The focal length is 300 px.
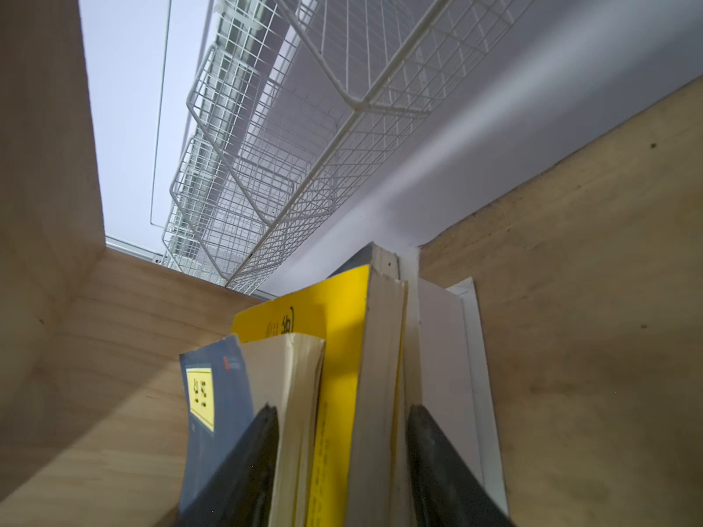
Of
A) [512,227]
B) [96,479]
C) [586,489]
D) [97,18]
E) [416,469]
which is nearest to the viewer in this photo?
[416,469]

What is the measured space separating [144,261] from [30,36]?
19.6 cm

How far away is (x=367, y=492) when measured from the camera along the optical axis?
9.2 cm

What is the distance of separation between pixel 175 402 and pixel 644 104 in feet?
1.125

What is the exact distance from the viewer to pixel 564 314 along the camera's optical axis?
0.404 ft

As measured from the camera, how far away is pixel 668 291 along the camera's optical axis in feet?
0.327

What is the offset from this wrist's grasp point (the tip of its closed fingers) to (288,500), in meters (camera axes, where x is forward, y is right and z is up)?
(0.004, -0.017, -0.027)

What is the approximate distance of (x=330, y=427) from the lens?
10.3cm

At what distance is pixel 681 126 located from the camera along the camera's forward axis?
11.0 cm

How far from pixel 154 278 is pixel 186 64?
18.9cm

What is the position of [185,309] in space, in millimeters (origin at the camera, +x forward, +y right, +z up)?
(280, -160, -41)

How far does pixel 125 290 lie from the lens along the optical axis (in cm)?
25.5

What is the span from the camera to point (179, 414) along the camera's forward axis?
24.7 centimetres

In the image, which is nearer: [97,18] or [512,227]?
[512,227]

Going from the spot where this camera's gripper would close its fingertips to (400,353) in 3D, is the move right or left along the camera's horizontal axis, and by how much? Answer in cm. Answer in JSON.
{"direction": "right", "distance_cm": 2.1}

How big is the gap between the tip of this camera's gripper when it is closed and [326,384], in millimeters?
16

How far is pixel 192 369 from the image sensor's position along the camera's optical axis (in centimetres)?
20.9

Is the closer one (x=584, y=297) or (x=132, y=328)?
(x=584, y=297)

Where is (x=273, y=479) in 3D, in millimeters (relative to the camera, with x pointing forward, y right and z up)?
(90, -24, -61)

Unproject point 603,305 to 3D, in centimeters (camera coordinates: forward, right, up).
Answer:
(11.3, 9.3, -1.4)

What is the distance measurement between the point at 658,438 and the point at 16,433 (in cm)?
33.6

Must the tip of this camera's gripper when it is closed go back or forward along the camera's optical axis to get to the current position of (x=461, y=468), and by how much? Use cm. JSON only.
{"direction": "back", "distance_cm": 3.2}

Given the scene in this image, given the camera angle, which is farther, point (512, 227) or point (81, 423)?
point (81, 423)

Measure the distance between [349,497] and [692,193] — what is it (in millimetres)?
144

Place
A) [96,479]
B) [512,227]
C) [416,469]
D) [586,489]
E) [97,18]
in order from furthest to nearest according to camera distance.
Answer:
[97,18], [96,479], [512,227], [586,489], [416,469]

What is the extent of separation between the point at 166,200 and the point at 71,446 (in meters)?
0.318

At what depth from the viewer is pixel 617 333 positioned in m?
0.108
